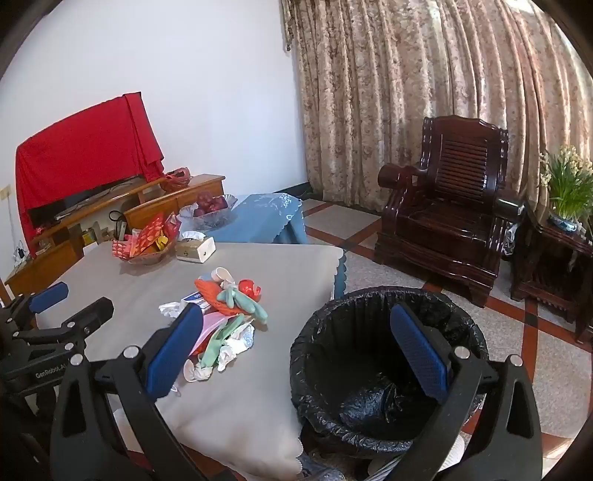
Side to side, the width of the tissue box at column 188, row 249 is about 7.1 centimeters.
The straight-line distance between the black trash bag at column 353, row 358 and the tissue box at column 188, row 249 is 56.2 centimeters.
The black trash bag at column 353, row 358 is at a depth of 45.3 centimeters.
